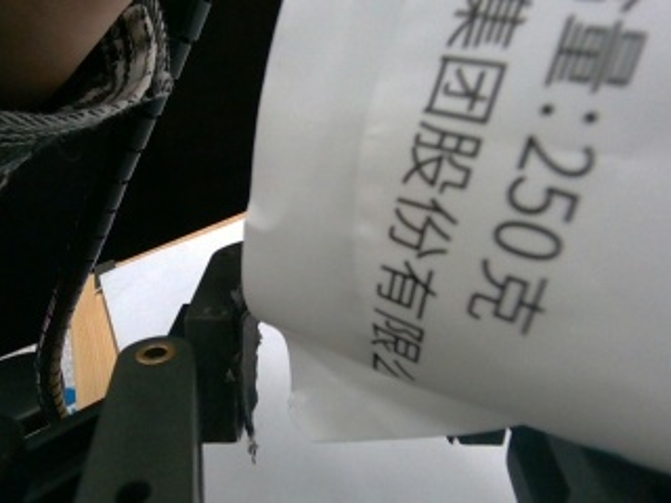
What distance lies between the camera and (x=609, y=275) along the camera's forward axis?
0.05m

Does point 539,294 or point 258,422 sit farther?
point 258,422

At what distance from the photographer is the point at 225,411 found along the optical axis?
0.273 feet

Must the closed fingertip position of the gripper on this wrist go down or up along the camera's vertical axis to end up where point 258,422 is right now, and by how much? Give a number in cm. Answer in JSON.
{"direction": "down", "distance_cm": 8.0}

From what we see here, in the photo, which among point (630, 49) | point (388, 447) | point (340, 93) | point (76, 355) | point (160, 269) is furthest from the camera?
point (160, 269)

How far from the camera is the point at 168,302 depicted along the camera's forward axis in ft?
1.09

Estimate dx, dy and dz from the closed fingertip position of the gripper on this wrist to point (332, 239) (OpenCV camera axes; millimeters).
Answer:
(1, -8, -53)

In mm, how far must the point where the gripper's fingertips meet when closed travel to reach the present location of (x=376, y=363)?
42

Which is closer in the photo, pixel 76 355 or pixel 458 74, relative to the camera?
pixel 458 74

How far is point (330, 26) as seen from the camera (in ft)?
0.22

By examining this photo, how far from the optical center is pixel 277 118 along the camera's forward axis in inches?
2.37

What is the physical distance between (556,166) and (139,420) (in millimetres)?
58

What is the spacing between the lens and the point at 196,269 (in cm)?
36.1

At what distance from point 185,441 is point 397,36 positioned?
6.0 cm

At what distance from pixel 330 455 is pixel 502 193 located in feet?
0.61

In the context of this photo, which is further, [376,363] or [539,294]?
[376,363]

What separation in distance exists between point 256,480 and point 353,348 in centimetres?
15.5

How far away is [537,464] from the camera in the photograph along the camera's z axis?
0.07m

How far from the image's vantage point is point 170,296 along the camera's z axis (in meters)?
0.34

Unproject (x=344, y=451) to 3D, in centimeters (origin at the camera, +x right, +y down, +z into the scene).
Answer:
(0.4, 9.1, 20.8)

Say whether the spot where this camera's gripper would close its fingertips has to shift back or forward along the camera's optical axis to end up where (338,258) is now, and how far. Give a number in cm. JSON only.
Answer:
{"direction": "back", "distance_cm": 5.2}

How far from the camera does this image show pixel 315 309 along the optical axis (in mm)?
66

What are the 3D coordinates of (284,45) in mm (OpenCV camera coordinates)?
(-8, -32, 71)

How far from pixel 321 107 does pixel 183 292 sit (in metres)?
0.30

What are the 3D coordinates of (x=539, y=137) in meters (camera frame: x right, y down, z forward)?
(0.020, -0.011, 0.047)

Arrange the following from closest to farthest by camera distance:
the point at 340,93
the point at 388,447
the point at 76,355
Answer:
the point at 340,93, the point at 388,447, the point at 76,355
